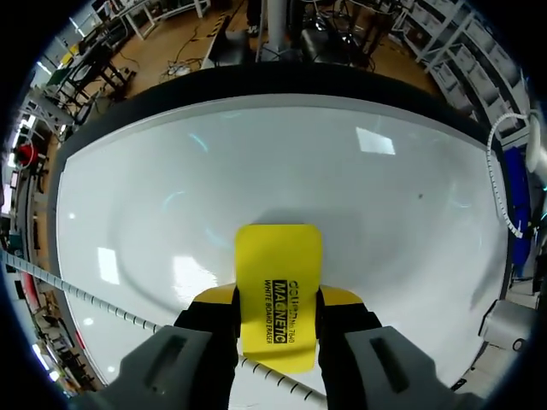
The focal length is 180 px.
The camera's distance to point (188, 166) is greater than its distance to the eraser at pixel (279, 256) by 3.4 centimetres.
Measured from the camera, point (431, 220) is 12.7 centimetres away.
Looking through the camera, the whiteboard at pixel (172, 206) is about 12.6 centimetres away.
